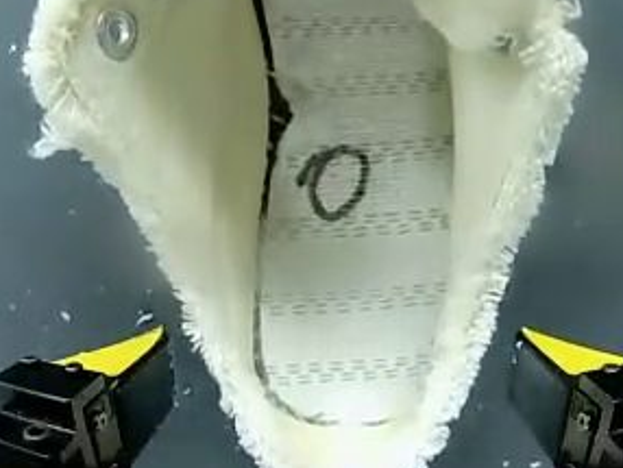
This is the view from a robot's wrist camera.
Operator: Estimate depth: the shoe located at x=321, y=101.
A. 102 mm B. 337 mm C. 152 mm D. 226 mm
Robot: C.
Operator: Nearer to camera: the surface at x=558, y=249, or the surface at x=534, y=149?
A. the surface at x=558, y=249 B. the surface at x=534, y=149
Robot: B.
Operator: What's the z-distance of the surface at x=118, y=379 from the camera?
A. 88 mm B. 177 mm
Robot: A.
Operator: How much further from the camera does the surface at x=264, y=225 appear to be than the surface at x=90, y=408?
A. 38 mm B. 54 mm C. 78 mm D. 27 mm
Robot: C.
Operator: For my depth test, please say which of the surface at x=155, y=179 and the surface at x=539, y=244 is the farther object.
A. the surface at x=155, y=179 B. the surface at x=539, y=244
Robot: B.
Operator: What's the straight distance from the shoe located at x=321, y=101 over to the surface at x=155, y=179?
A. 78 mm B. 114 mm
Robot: A.
